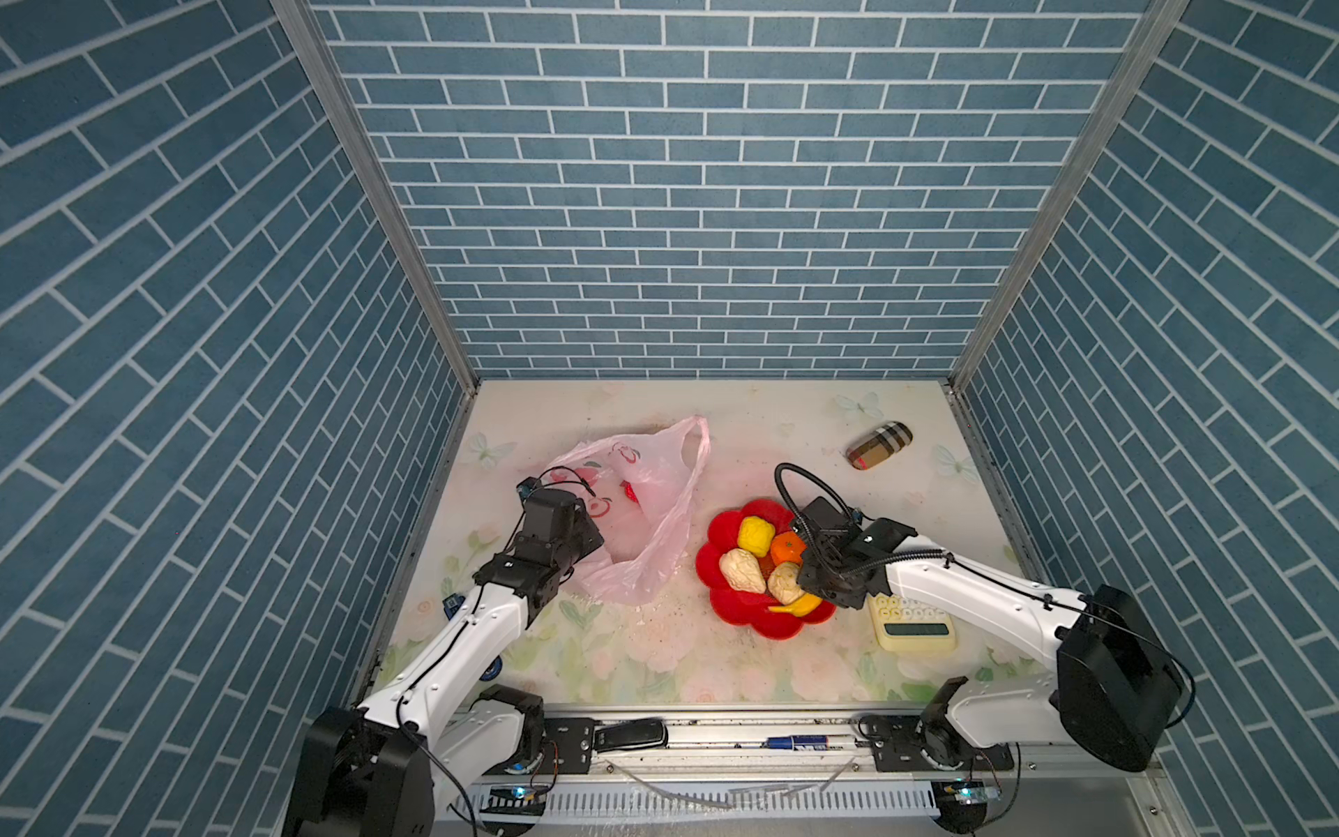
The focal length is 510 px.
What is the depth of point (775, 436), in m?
1.134
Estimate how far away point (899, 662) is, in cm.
83.3
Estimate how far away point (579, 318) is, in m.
1.130
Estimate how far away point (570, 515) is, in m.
0.679
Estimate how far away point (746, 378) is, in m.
1.247
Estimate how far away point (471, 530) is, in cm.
98.0
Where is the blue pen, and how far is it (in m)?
(814, 742), 0.744 m
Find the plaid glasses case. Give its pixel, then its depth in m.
(891, 436), 1.088 m
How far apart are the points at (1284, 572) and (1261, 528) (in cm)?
5.1
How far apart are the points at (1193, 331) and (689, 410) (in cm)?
85.2
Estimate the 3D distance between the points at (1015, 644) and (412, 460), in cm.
103.9
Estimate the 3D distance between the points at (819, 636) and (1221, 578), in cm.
52.5
